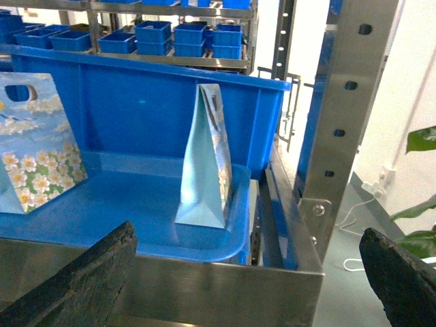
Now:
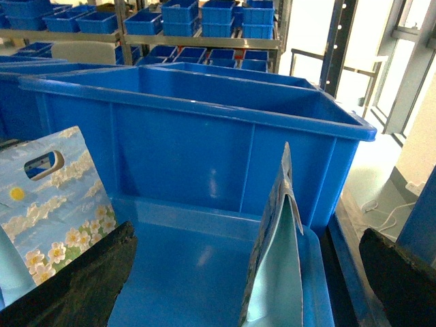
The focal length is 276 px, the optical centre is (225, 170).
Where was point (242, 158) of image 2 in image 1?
[188, 110]
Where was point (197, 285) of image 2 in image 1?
[149, 204]
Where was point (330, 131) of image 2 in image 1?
[255, 83]
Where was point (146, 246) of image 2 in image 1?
[107, 183]
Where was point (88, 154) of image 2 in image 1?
[58, 98]
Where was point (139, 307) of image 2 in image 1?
[97, 214]
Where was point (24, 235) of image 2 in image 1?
[3, 138]
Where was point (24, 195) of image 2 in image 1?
[4, 108]
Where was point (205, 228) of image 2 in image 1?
[160, 173]
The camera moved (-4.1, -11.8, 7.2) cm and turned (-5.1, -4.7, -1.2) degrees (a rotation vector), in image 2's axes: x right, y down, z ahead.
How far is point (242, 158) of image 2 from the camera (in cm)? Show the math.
Match in image 1: (188, 110)
Lens distortion: small
Corrected for the turn = (188, 110) rotated by (5.1, 4.7, 1.2) degrees = (212, 84)
Parallax in y = 84 - 158 = -74 px
Pixels from centre = 84 - 170 = -86 px
Depth = (focal length · move down - pixels from centre · move ahead) / parallax = (276 · (-11.8) - (-86) · 7.2) / (-74) = (-3256.8 - (-619.2)) / (-74) = -2637.6 / (-74) = 35.6 cm
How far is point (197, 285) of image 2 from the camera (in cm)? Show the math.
Match in image 1: (149, 204)
Lens distortion: small
Corrected for the turn = (149, 204) rotated by (5.1, 4.7, 1.2) degrees = (173, 178)
Parallax in y = 178 - 285 = -107 px
Pixels from centre = 178 - 170 = 8 px
Depth = (focal length · move down - pixels from centre · move ahead) / parallax = (276 · (-11.8) - 8 · 7.2) / (-107) = (-3256.8 - 57.6) / (-107) = -3314.4 / (-107) = 31.0 cm
